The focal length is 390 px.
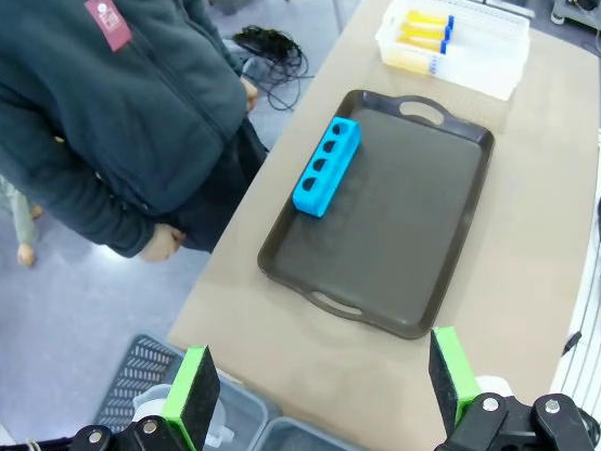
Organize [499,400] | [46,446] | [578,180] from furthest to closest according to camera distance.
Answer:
1. [46,446]
2. [578,180]
3. [499,400]

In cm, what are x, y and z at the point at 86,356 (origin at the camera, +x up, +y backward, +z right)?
(-61.9, -161.0, -101.7)

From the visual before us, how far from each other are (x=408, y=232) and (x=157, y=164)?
1.432ft

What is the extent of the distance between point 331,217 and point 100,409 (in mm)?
467

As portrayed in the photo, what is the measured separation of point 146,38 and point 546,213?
2.347 feet

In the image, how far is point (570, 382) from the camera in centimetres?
57.8

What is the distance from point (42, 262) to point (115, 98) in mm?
1829

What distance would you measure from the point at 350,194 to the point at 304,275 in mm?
158

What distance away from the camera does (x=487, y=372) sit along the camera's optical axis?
511 mm

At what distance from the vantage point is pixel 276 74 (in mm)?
2010

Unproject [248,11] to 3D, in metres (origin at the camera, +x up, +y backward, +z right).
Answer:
(1.400, -2.296, -0.324)

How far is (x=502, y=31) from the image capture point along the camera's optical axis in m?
0.714

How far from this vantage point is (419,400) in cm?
51.5

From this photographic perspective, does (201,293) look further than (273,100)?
No

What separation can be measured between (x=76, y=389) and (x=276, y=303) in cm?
153.5

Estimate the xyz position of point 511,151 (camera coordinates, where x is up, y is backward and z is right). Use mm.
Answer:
(136, -638, 383)

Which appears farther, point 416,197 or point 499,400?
point 416,197

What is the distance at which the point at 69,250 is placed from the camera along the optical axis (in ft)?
6.112

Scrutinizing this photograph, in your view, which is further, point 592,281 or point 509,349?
point 592,281

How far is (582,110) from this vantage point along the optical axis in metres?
0.642

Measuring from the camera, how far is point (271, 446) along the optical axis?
456 millimetres

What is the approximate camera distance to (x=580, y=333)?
0.595 m

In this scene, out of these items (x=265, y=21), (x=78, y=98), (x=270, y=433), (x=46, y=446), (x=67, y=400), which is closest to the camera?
(x=270, y=433)
